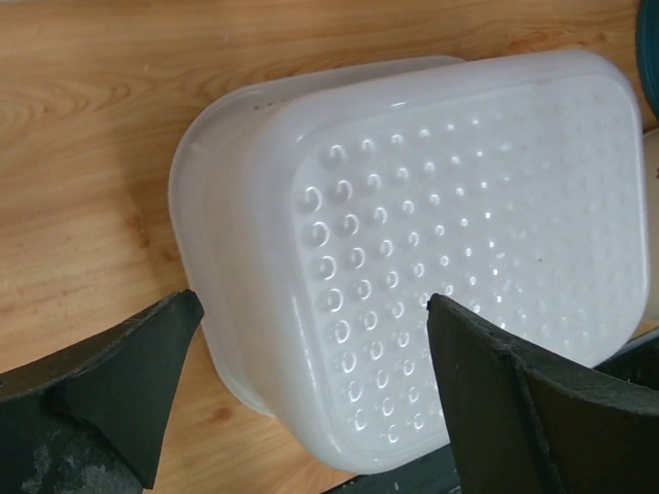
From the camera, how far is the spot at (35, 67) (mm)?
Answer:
291 mm
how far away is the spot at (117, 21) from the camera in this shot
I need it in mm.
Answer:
308 mm
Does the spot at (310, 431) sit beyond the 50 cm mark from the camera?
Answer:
No
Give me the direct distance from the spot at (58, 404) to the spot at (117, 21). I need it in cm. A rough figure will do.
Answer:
32 cm
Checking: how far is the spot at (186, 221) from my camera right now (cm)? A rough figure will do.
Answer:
32 cm
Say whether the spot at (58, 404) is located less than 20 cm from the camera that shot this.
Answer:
Yes
